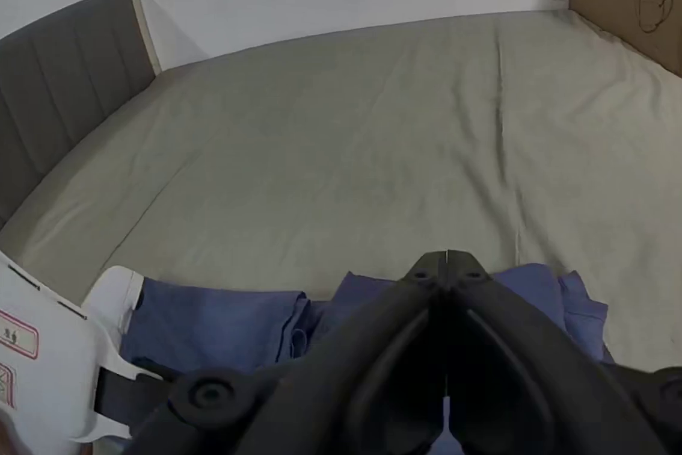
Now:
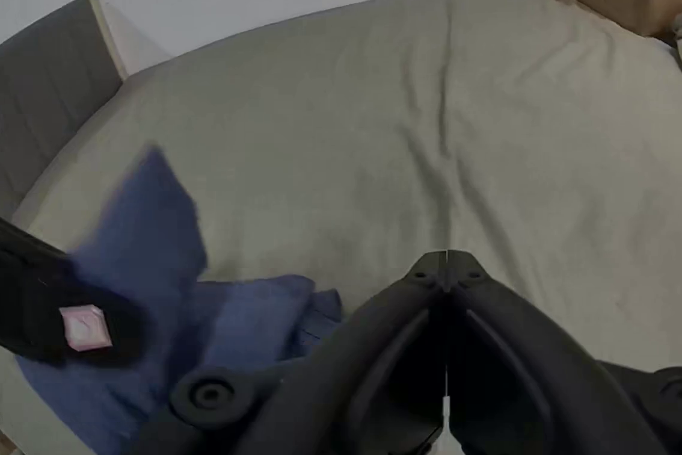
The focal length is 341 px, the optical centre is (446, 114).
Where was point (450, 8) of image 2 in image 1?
[496, 36]
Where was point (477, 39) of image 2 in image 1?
[526, 71]
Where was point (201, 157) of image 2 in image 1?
[241, 163]
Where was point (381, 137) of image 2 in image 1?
[437, 162]
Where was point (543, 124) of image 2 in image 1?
[597, 162]
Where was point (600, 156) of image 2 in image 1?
[652, 196]
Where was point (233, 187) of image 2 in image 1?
[278, 199]
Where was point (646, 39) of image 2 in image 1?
out of view
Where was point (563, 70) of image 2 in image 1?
[613, 109]
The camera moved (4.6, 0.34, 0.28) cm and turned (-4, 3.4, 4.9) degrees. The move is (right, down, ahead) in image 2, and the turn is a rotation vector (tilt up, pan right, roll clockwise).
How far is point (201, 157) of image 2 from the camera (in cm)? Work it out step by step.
Match in image 1: (241, 163)
Lens distortion: too large to triangulate
Depth by eye: about 40.9 cm
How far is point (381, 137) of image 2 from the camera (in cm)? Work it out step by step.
Match in image 1: (437, 162)
Lens distortion: small
Corrected for the turn = (437, 162) rotated by (4, -3.4, -4.9) degrees = (420, 139)
Shift in x = 420 - 381 = 39 px
Pixels from centre = 420 - 446 = -26 px
Depth = (focal length * move right - pixels from centre * move ahead) / shift = (341 * 4.6 - (-26) * 0.28) / 39 = (1568.6 - (-7.28)) / 39 = 1575.88 / 39 = 40.4 cm
